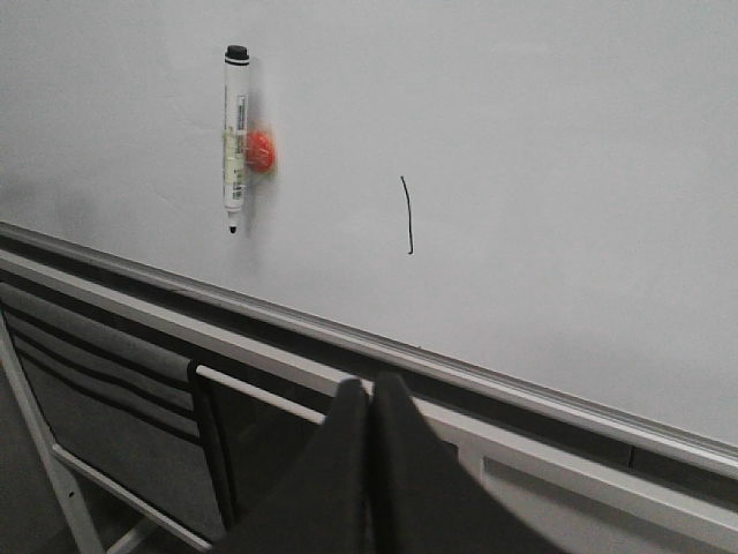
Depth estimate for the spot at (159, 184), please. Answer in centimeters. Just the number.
48.7
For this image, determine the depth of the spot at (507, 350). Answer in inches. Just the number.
14.1
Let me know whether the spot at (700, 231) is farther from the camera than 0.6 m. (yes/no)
No.
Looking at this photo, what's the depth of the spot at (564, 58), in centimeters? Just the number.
27.4
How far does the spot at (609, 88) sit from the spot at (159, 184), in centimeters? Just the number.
36.7
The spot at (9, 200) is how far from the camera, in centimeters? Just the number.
65.2
